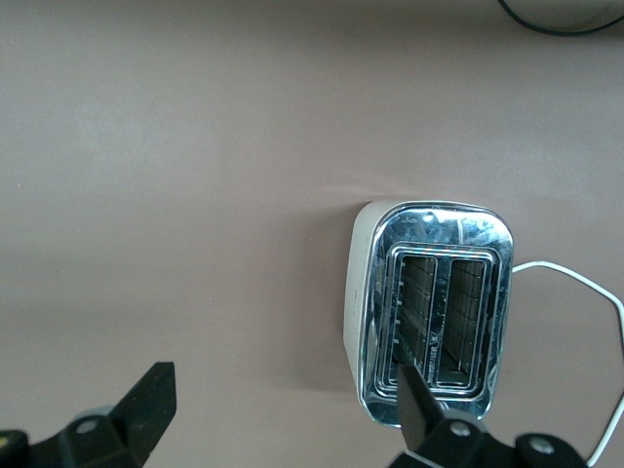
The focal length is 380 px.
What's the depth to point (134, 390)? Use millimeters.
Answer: Approximately 125mm.
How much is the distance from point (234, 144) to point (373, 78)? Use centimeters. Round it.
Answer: Approximately 22cm.
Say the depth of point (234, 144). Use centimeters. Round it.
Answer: Approximately 55cm.
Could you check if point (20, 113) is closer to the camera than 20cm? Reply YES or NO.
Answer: NO.
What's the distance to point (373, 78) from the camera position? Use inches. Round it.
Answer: Approximately 21in.
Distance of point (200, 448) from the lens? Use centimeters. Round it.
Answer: Approximately 59cm.
